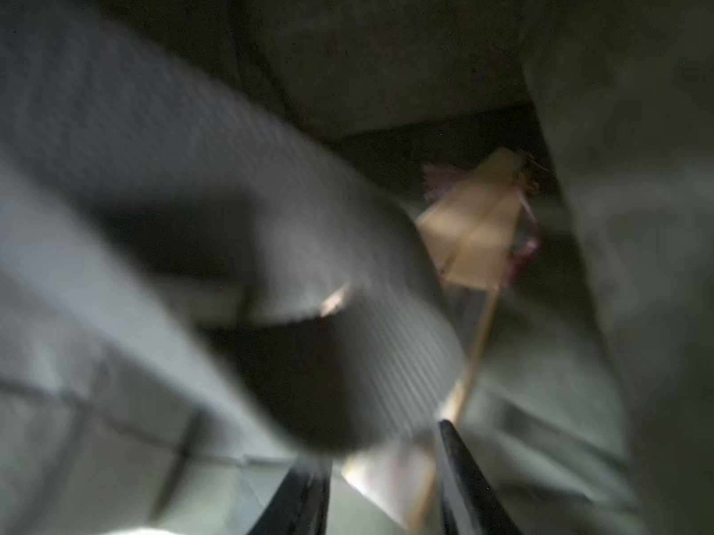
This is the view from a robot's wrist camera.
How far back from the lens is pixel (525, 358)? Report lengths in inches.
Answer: 6 in
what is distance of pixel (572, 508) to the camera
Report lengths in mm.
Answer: 107 mm
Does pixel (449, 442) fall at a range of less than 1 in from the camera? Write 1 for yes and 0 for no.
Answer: 0
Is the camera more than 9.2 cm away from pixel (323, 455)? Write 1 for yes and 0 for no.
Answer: 0
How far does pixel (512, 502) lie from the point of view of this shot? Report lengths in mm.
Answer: 113 mm
